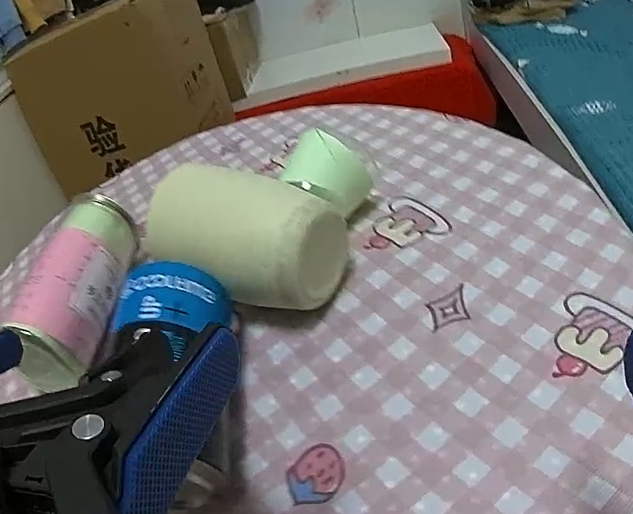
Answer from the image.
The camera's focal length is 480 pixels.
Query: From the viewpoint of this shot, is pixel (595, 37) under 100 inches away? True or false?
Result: True
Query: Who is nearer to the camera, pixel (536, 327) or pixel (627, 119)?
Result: Pixel (536, 327)
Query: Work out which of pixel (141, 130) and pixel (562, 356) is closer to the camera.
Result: Pixel (562, 356)
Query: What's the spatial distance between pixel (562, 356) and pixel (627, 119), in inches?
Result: 31.0 inches
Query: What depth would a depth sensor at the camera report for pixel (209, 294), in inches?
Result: 9.7 inches
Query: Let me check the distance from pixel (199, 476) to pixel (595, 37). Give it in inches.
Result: 52.1 inches
